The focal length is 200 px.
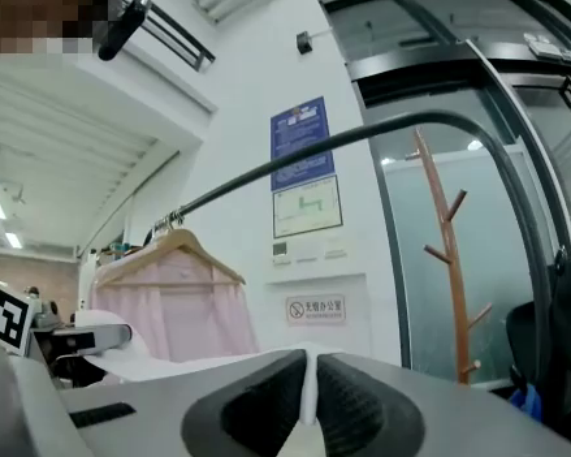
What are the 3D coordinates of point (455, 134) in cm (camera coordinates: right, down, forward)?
(101.0, -61.4, 89.9)

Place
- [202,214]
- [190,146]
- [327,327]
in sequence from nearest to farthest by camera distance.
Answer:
[327,327] < [202,214] < [190,146]

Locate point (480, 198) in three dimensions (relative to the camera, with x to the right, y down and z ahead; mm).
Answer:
(988, -189, 729)

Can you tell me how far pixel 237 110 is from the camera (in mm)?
1249

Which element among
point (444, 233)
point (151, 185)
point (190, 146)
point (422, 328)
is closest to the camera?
point (444, 233)

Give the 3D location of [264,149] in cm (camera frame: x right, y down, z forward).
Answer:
(-11.1, -41.0, 100.0)

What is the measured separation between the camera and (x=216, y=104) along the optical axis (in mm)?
1404

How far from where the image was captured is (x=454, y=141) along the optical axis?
0.894m

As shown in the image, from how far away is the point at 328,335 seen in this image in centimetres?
65.3

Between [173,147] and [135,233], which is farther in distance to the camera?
[135,233]

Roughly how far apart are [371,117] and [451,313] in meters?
1.308

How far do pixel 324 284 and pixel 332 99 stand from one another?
2.794 ft

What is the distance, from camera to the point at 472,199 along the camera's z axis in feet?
2.463

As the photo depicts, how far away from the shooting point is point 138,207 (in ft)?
6.132

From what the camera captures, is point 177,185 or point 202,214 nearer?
point 202,214

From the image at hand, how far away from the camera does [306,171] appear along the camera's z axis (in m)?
0.825

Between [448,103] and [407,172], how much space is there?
26.74 inches

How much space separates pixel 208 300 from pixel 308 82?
1.148m

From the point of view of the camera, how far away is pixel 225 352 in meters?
0.521

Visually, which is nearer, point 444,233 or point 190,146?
point 444,233

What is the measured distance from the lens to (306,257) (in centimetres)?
73.5

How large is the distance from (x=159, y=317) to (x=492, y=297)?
1.303m

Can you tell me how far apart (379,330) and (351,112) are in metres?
0.886
